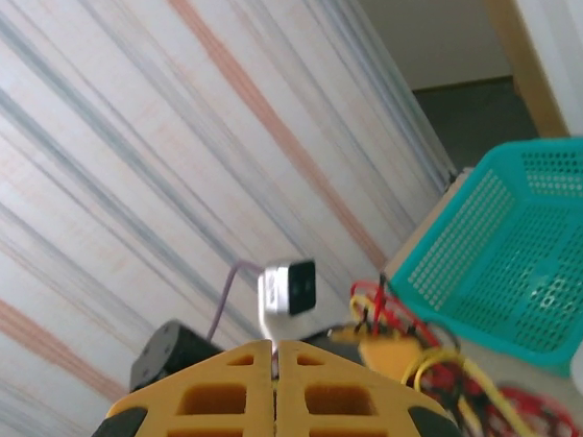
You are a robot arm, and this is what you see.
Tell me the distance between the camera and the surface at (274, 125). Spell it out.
seventy-five centimetres
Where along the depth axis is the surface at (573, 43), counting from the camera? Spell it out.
sixty-two centimetres
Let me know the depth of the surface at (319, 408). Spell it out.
seven centimetres
